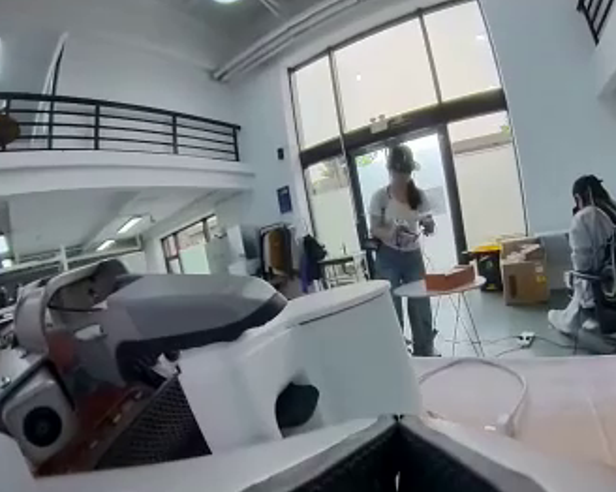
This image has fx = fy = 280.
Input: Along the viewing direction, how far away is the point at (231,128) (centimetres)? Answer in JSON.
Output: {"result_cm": 553.9}
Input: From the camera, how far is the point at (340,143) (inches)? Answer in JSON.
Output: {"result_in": 180.9}
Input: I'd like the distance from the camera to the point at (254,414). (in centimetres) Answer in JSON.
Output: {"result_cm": 12.1}
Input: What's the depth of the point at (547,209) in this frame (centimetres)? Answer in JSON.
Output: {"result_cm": 264.4}
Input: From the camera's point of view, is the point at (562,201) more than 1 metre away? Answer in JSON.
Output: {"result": true}
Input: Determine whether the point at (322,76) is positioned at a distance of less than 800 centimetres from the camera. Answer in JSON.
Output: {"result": true}
